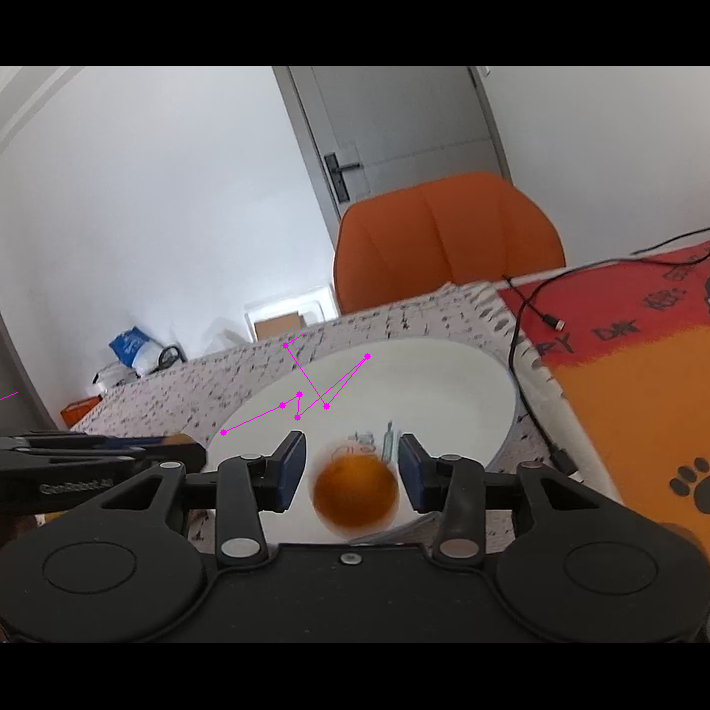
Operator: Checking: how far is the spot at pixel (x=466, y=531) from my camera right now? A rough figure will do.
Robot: 0.06 meters
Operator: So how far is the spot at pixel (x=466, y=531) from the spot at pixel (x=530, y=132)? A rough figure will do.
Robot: 1.47 meters
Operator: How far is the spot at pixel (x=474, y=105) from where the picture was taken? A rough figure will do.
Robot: 1.35 meters
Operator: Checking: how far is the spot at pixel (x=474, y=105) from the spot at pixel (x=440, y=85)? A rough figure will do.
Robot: 0.18 meters
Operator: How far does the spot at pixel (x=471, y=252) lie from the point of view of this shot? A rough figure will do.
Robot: 0.74 meters
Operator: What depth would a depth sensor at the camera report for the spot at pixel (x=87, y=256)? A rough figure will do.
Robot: 1.76 meters
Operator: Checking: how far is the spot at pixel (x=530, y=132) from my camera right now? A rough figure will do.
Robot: 1.09 meters
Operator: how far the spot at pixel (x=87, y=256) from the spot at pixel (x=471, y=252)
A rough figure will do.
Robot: 2.15 meters
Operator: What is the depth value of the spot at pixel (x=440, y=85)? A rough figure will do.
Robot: 1.33 meters
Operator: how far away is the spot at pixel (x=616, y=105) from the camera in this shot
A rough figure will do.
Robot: 0.55 meters
